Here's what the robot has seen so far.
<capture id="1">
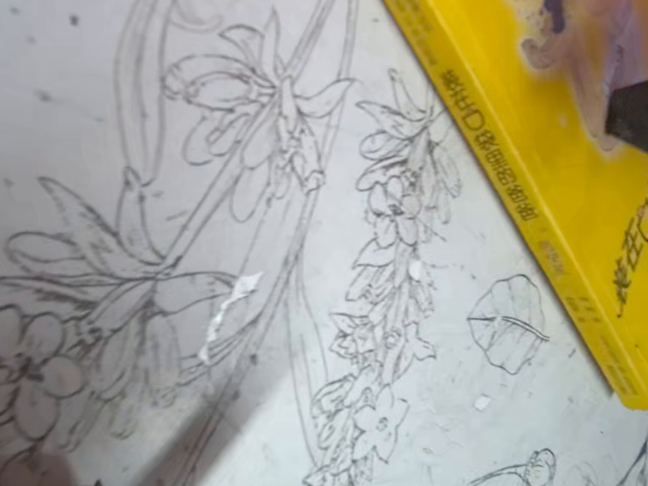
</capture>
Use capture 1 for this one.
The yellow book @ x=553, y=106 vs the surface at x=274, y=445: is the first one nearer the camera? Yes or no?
no
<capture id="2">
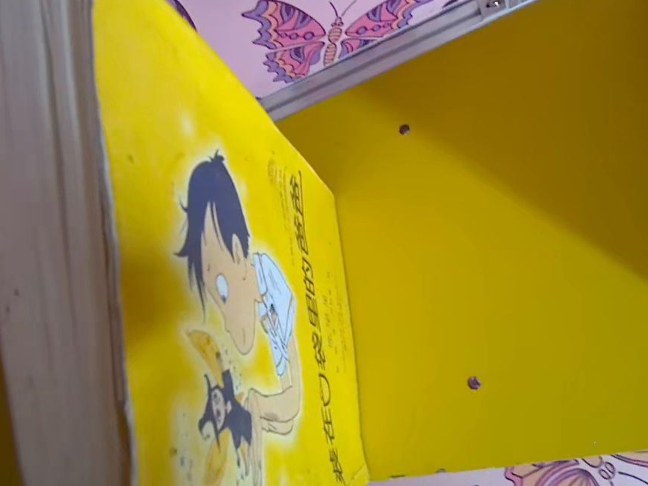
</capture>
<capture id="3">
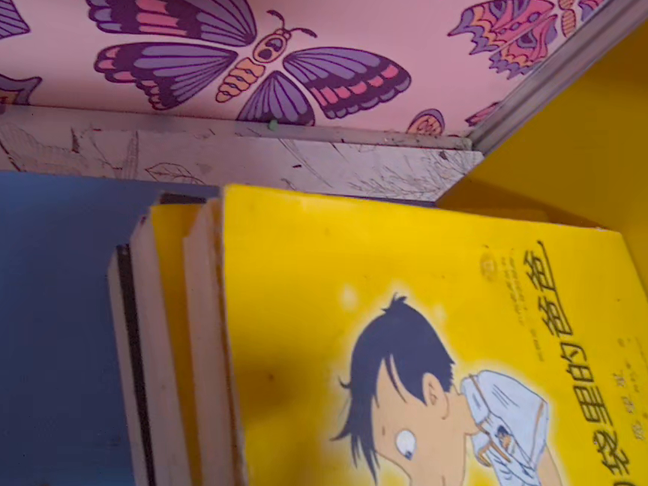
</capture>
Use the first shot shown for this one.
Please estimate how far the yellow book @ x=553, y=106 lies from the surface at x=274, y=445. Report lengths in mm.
130mm
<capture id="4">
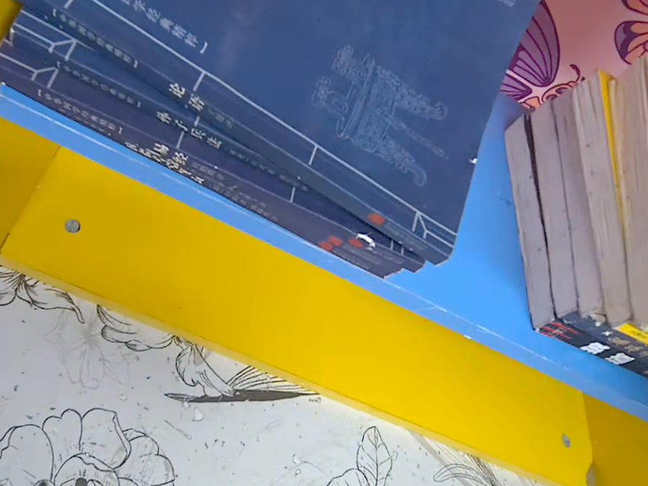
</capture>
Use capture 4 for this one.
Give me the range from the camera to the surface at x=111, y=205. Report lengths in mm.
335mm
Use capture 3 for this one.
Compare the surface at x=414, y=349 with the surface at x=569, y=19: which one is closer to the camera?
the surface at x=414, y=349
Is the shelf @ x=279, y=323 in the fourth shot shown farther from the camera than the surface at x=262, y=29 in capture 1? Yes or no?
yes
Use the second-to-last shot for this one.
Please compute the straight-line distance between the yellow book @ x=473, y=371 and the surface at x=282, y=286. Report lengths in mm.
73mm
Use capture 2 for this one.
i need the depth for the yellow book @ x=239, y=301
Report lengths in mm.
131mm
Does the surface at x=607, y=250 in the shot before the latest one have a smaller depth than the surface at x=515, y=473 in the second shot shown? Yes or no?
yes
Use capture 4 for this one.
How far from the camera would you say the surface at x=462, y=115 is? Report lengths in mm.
229mm
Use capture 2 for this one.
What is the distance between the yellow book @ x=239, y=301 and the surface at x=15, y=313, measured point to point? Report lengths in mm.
58mm
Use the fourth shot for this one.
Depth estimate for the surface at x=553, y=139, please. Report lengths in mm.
326mm
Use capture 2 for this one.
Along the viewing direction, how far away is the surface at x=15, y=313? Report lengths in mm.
82mm
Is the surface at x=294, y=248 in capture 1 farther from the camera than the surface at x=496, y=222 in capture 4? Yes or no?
no
